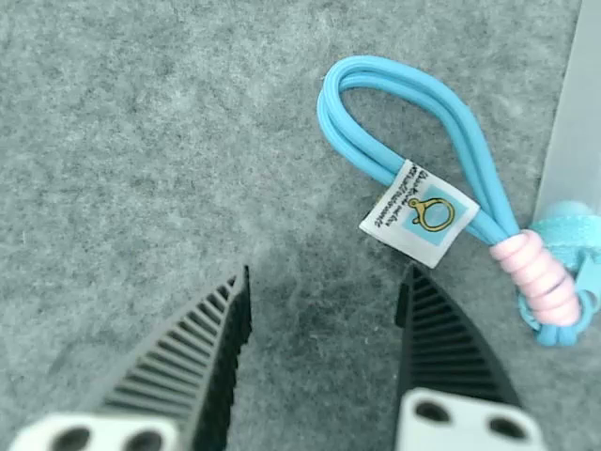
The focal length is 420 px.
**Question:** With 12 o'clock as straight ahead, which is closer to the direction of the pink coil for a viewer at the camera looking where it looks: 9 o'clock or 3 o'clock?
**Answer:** 3 o'clock

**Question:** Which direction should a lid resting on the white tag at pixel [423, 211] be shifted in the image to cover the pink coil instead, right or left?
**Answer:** right

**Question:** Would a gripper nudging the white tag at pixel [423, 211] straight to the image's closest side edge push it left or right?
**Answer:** right

